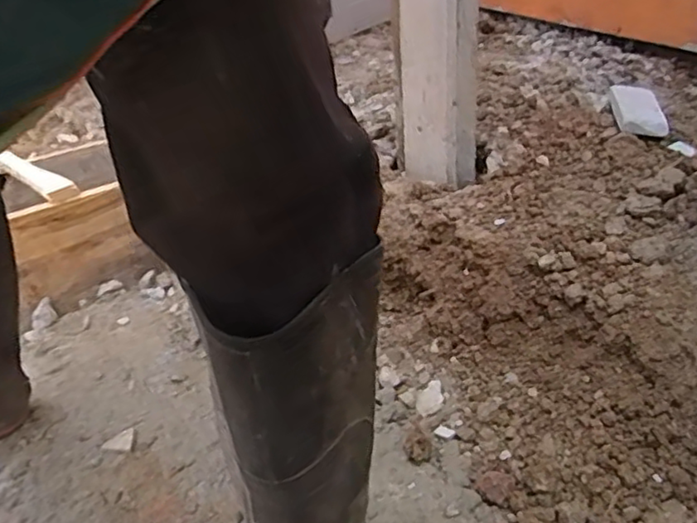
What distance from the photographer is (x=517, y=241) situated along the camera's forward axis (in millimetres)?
762

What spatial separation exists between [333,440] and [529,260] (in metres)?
0.459

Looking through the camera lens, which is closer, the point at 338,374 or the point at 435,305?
the point at 338,374

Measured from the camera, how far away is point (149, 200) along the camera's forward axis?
0.354 metres

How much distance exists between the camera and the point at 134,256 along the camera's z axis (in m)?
1.046

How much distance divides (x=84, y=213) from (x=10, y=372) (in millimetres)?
290

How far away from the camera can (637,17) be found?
1.202m

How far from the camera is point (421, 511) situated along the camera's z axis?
60.9 centimetres

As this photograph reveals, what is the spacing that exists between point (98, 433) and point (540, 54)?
41.68 inches

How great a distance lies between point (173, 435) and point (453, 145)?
52.8 centimetres

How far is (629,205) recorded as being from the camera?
80.2 cm

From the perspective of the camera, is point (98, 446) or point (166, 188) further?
point (98, 446)

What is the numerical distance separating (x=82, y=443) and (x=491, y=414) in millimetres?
461

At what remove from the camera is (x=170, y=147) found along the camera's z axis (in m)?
0.345

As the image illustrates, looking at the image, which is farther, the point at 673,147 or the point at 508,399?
the point at 673,147

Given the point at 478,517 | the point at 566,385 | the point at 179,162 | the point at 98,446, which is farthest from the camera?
the point at 98,446

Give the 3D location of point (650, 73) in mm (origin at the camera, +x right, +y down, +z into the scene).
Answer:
(580, -365, 1126)

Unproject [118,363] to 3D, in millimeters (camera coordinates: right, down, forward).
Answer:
(-285, 132, 882)

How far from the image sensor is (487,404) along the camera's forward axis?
71.5 cm

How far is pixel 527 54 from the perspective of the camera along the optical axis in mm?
1287

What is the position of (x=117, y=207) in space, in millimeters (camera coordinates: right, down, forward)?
(-332, -80, 1026)

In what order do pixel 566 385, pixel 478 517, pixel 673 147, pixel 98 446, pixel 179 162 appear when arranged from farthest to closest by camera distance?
pixel 673 147 → pixel 98 446 → pixel 566 385 → pixel 478 517 → pixel 179 162

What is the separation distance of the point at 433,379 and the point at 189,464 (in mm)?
285
